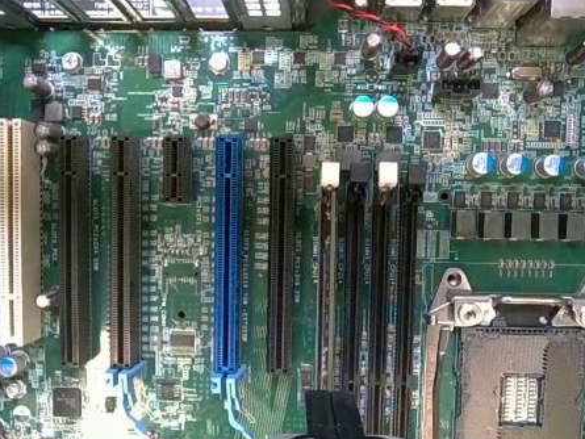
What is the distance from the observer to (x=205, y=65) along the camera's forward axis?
205 mm

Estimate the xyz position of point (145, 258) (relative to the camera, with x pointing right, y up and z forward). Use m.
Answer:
(-0.059, -0.016, 0.206)

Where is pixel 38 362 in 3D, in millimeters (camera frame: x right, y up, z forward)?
(-104, -58, 207)

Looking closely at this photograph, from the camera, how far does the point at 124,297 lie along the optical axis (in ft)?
0.647

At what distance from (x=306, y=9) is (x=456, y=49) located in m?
0.058

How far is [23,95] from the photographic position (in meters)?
0.206

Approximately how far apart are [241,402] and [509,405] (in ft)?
0.348

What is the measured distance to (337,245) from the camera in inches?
7.92

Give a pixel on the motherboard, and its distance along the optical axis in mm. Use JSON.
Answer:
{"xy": [267, 124], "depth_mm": 204}

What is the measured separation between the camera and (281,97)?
0.669 feet

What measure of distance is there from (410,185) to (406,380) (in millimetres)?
76

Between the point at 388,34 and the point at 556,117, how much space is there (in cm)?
7.2

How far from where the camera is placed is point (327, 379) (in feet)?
0.657

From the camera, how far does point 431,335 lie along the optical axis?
20.0cm

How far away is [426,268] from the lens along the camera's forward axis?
201mm
